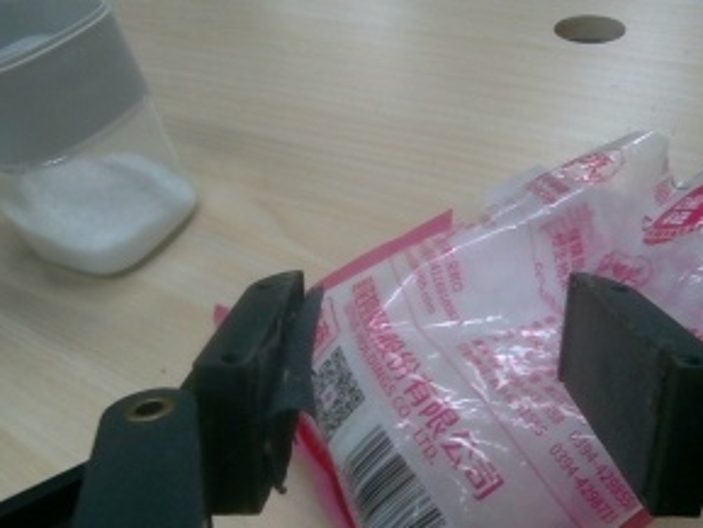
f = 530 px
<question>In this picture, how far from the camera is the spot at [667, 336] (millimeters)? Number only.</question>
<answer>71</answer>
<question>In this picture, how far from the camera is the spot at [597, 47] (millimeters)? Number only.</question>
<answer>357</answer>
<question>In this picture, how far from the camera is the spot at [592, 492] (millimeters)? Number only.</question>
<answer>115</answer>
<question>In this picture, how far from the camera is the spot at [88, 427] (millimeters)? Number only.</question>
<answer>208</answer>
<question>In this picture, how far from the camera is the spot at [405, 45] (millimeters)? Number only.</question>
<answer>399</answer>
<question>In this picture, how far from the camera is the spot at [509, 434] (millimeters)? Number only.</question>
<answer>120</answer>
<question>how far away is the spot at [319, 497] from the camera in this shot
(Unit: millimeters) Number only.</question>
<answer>174</answer>
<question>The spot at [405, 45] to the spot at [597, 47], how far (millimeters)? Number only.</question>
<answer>137</answer>
